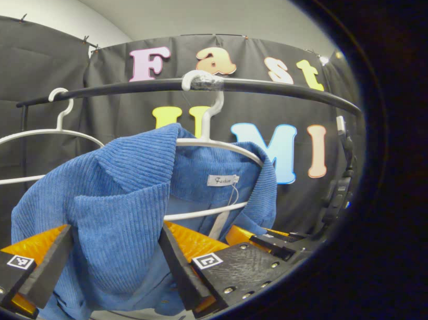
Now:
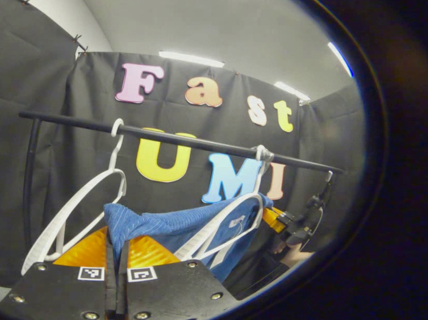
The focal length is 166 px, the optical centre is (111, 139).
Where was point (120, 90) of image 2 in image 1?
[132, 76]
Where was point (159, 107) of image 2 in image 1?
hidden
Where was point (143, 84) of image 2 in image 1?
[151, 66]
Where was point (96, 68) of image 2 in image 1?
[107, 61]
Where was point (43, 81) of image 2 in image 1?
[60, 82]
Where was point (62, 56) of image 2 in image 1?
[74, 57]
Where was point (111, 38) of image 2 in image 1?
[131, 35]
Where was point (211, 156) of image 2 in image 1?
[233, 127]
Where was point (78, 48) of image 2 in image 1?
[90, 48]
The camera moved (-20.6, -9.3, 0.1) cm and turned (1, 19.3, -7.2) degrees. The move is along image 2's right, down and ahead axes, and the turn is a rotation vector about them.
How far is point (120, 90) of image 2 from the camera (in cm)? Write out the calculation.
In image 1: (132, 76)
Lens distortion: too large to triangulate
Estimated depth ~ 100.9 cm
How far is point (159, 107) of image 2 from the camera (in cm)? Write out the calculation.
In image 1: hidden, so can't triangulate
Estimated depth ~ 96.0 cm
